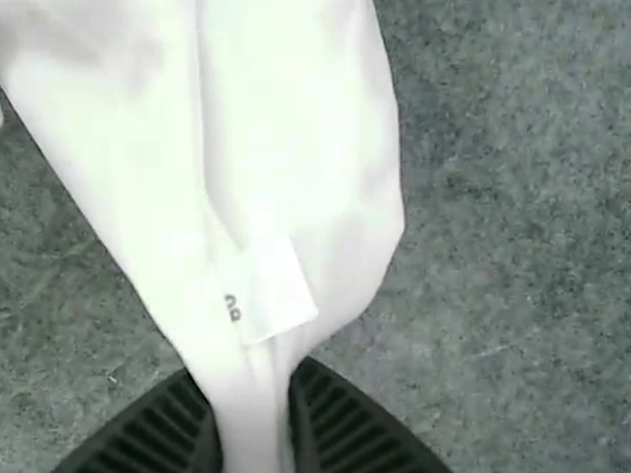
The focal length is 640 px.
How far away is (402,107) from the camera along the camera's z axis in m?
0.236

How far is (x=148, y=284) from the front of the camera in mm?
125

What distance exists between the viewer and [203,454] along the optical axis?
0.329 feet

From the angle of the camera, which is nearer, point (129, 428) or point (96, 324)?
point (129, 428)

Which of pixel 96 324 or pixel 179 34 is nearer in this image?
pixel 179 34

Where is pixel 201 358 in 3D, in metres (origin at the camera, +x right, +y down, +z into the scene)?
(-0.021, 0.023, 0.119)

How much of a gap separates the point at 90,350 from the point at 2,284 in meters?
0.041

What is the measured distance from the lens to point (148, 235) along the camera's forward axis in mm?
127

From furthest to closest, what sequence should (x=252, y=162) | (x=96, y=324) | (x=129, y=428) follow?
1. (x=96, y=324)
2. (x=252, y=162)
3. (x=129, y=428)

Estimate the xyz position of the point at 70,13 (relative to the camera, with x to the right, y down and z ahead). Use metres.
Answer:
(-0.046, -0.042, 0.121)

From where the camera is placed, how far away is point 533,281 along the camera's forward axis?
0.838 ft

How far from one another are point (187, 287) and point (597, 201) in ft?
0.612

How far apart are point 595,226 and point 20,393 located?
23.3 centimetres

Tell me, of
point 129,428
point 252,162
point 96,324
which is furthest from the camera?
point 96,324

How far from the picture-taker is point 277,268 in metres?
0.124

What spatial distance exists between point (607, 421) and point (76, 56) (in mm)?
252

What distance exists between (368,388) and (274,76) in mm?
164

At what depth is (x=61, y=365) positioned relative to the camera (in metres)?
0.242

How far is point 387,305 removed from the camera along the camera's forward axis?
0.251 meters

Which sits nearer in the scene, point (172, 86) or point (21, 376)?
point (172, 86)

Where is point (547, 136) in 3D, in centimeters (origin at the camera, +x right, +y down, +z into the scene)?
(8.7, -3.7, 24.4)

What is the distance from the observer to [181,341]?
12.0cm

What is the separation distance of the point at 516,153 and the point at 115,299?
161 millimetres
